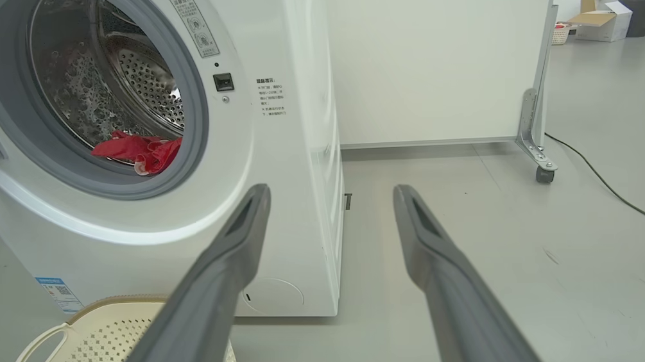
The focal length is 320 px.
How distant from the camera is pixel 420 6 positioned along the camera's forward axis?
2.745 feet

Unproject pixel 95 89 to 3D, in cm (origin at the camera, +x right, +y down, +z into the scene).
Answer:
(-51.6, -20.9, 70.8)

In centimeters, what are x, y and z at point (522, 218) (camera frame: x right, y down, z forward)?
(51.3, 9.7, 80.6)

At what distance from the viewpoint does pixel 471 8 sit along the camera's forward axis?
828 millimetres

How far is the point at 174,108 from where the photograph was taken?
0.815 metres

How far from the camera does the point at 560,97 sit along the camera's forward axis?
1493 millimetres

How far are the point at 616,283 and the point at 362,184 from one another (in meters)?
0.651

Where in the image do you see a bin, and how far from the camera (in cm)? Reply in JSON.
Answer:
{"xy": [605, 18], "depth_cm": 225.3}

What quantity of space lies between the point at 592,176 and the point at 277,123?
40.00 inches

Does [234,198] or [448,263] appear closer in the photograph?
[448,263]

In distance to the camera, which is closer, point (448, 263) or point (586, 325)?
point (448, 263)

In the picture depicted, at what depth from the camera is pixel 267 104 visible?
0.376 meters

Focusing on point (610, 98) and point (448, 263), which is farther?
point (610, 98)

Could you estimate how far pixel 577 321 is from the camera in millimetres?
556

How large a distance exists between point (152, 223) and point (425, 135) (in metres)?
0.840

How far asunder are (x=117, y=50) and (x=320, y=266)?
2.309 feet

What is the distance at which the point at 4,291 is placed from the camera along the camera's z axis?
757mm

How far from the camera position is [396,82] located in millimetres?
953
